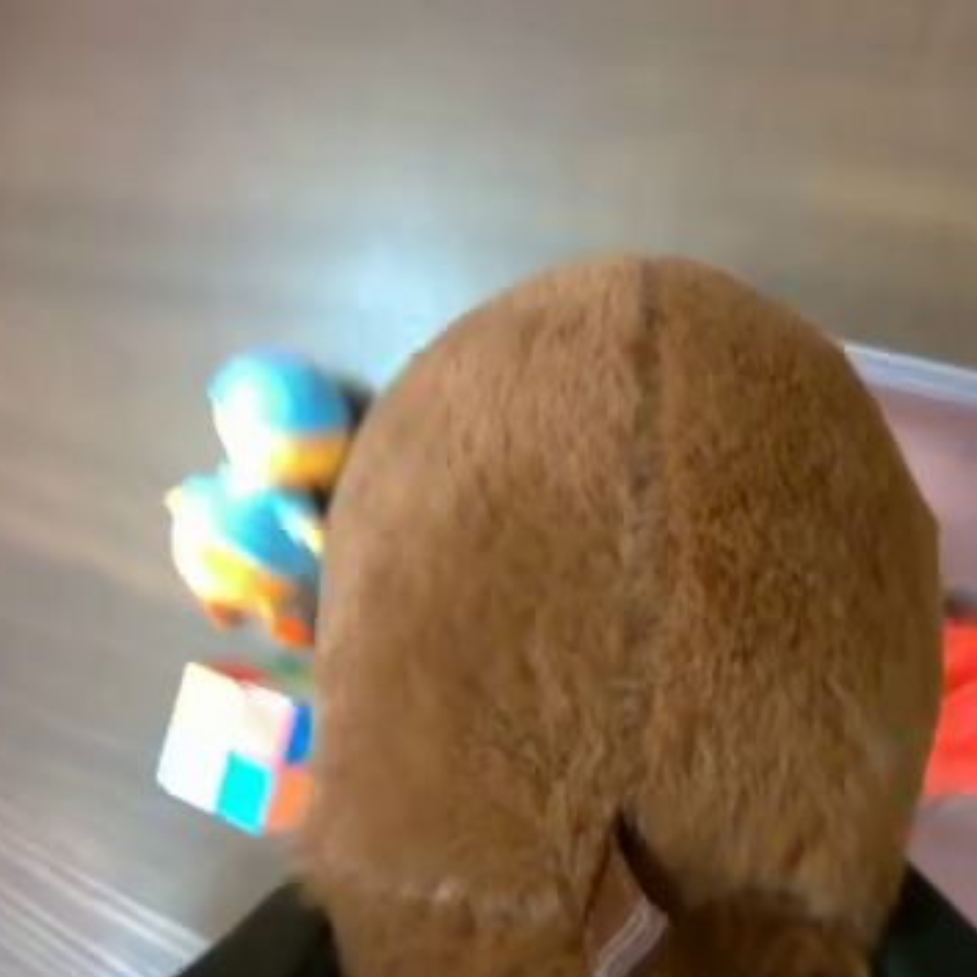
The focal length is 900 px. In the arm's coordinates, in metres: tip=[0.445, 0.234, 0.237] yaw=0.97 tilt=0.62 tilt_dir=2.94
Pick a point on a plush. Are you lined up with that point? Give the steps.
Plush: at (625, 608)
Where the gripper would land, going straight down: (613, 822)
Error right in the image: about 0.006 m
Error up in the image: about 0.023 m
Image right, in the arm's axes = (cos(yaw), sin(yaw)) = (cos(0.97), sin(0.97)) = (0.565, 0.825)
Image up, in the arm's axes = (-sin(yaw), cos(yaw)) = (-0.825, 0.565)
Move = error right * image right + error up * image up = 0.006 * (0.565, 0.825) + 0.023 * (-0.825, 0.565) = (-0.016, 0.018) m
Goal = tip + move = (0.445, 0.234) + (-0.016, 0.018) = (0.429, 0.252) m
Distance to move = sqrt((-0.016)^2 + 0.018^2) = 0.024 m
Lined up (within 0.02 m)? 0.024 >= 0.02, so no
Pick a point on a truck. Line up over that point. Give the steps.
Truck: at (975, 702)
Where the gripper would land, going straight down: (613, 822)
Error right in the image: about 0.054 m
Error up in the image: about -0.001 m
Image right, in the arm's axes = (cos(yaw), sin(yaw)) = (cos(0.97), sin(0.97)) = (0.565, 0.825)
Image up, in the arm's axes = (-sin(yaw), cos(yaw)) = (-0.825, 0.565)
Move = error right * image right + error up * image up = 0.054 * (0.565, 0.825) + (-0.001) * (-0.825, 0.565) = (0.031, 0.044) m
Goal = tip + move = (0.445, 0.234) + (0.031, 0.044) = (0.476, 0.278) m
Distance to move = sqrt(0.031^2 + 0.044^2) = 0.054 m
Lined up before the move (within 0.02 m)? 0.054 >= 0.02, so no
